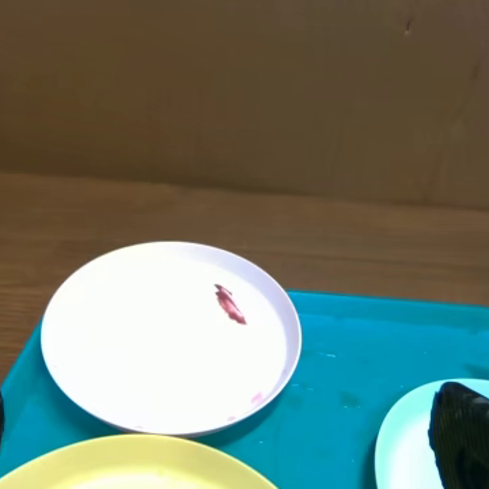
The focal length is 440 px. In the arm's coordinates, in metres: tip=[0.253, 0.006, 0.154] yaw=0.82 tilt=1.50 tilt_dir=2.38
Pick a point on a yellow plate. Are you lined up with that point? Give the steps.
Yellow plate: pixel (133, 466)
Spot straight below the gripper: below the picture
Offset right in the picture ≈ -0.031 m
Offset up in the picture ≈ 0.082 m
Picture right, in the arm's axes = (cos(yaw), sin(yaw)) = (cos(0.82), sin(0.82)) = (0.682, 0.731)
Picture up, in the arm's axes = (-sin(yaw), cos(yaw)) = (-0.731, 0.682)
Move = offset right × picture right + offset up × picture up = -0.031 × (0.682, 0.731) + 0.082 × (-0.731, 0.682) = (-0.081, 0.033) m
Target = tip + move = (0.253, 0.006) + (-0.081, 0.033) = (0.172, 0.039) m
Length of the move = √((-0.081)² + 0.033²) = 0.087 m
Lined up (within 0.02 m)? 0.087 ≥ 0.02, so no
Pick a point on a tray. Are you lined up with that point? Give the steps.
Tray: pixel (378, 356)
Spot straight below the gripper: below the picture
Offset right in the picture ≈ 0.141 m
Offset up in the picture ≈ 0.188 m
Picture right, in the arm's axes = (cos(yaw), sin(yaw)) = (cos(0.82), sin(0.82)) = (0.682, 0.731)
Picture up, in the arm's axes = (-sin(yaw), cos(yaw)) = (-0.731, 0.682)
Move = offset right × picture right + offset up × picture up = 0.141 × (0.682, 0.731) + 0.188 × (-0.731, 0.682) = (-0.041, 0.231) m
Target = tip + move = (0.253, 0.006) + (-0.041, 0.231) = (0.212, 0.237) m
Length of the move = √((-0.041)² + 0.231²) = 0.235 m
Lined up (within 0.02 m)? 0.235 ≥ 0.02, so no
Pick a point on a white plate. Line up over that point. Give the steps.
White plate: pixel (171, 337)
Spot straight below the gripper: below the picture
Offset right in the picture ≈ -0.020 m
Offset up in the picture ≈ 0.192 m
Picture right, in the arm's axes = (cos(yaw), sin(yaw)) = (cos(0.82), sin(0.82)) = (0.682, 0.731)
Picture up, in the arm's axes = (-sin(yaw), cos(yaw)) = (-0.731, 0.682)
Move = offset right × picture right + offset up × picture up = -0.020 × (0.682, 0.731) + 0.192 × (-0.731, 0.682) = (-0.154, 0.116) m
Target = tip + move = (0.253, 0.006) + (-0.154, 0.116) = (0.099, 0.122) m
Length of the move = √((-0.154)² + 0.116²) = 0.193 m
Already lined up (within 0.02 m)? 0.193 ≥ 0.02, so no
